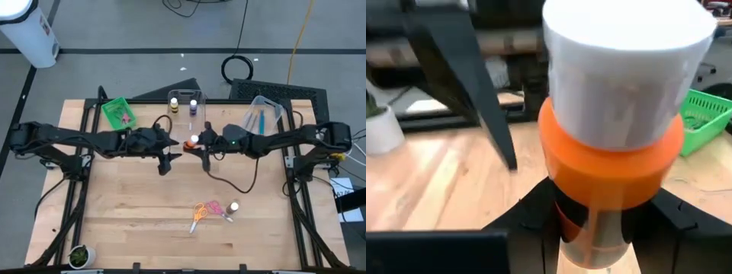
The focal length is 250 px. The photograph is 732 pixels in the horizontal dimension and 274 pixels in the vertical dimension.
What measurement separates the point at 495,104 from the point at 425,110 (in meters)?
0.58

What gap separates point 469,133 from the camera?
0.54 meters

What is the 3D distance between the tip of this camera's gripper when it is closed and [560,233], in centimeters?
3.1

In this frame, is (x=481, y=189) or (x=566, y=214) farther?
(x=481, y=189)

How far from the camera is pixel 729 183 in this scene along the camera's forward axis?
1.093ft

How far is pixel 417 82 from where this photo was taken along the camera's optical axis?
0.16 metres

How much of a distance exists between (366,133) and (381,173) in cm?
9.1

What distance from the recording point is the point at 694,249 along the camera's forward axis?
5.1 centimetres

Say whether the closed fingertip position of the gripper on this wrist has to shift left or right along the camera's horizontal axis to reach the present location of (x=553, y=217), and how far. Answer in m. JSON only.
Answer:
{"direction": "left", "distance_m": 0.017}

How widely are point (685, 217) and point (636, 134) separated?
32mm

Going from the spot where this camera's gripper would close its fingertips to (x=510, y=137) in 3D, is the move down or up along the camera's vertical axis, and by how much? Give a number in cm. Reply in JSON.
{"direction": "up", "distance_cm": 1.9}

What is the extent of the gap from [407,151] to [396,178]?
0.08m

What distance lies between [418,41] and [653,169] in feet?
0.41

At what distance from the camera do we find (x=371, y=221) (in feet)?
1.18

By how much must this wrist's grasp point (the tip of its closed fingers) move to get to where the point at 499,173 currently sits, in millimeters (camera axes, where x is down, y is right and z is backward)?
(42, -101, -308)

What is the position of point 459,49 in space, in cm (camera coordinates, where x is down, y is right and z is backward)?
(-4.3, -4.3, -12.4)

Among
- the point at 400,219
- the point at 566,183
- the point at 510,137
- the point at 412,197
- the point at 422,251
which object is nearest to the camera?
the point at 422,251

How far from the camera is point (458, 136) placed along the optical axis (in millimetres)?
536

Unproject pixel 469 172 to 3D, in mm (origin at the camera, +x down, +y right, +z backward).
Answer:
(60, -133, -428)

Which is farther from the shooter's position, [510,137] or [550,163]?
[510,137]

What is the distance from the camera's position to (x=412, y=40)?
12.5 cm

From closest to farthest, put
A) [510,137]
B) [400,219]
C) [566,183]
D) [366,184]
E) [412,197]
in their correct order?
[566,183], [510,137], [400,219], [412,197], [366,184]

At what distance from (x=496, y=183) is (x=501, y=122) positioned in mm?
295

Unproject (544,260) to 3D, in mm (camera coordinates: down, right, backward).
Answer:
(31, -1, -61)

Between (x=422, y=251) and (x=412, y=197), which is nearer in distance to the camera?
(x=422, y=251)

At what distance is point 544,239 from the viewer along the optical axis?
61 millimetres

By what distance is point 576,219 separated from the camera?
0.07 meters
